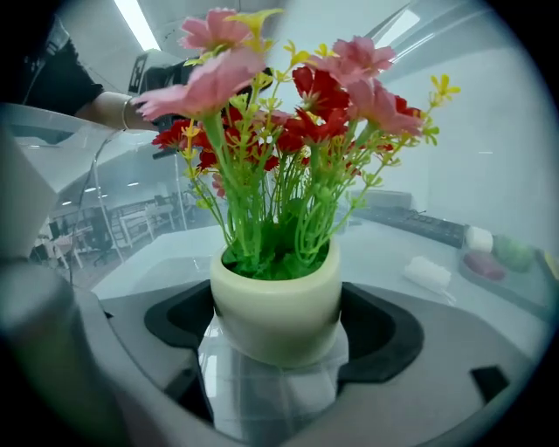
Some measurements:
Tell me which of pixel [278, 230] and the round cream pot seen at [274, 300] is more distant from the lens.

Pixel [278, 230]

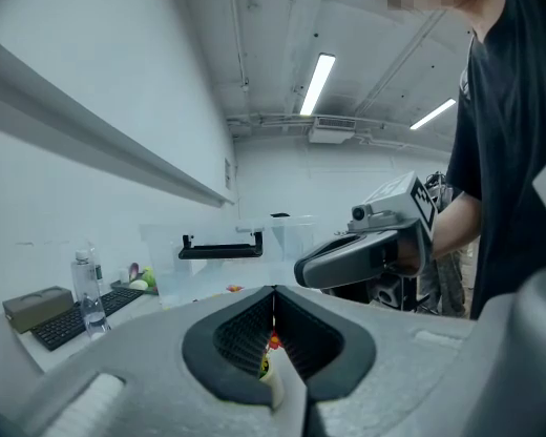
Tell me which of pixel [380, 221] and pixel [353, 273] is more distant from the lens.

Pixel [380, 221]

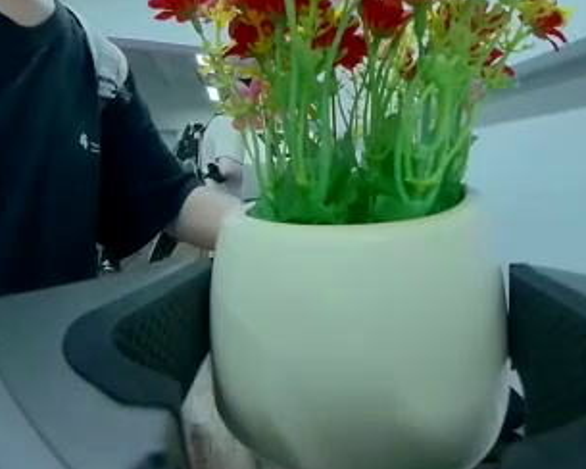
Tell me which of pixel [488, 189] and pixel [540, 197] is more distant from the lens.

Pixel [488, 189]

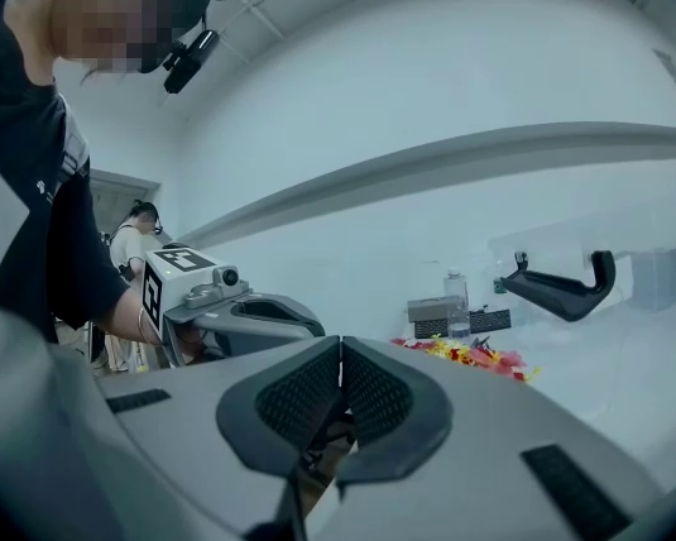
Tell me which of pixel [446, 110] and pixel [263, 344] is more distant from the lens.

Pixel [446, 110]

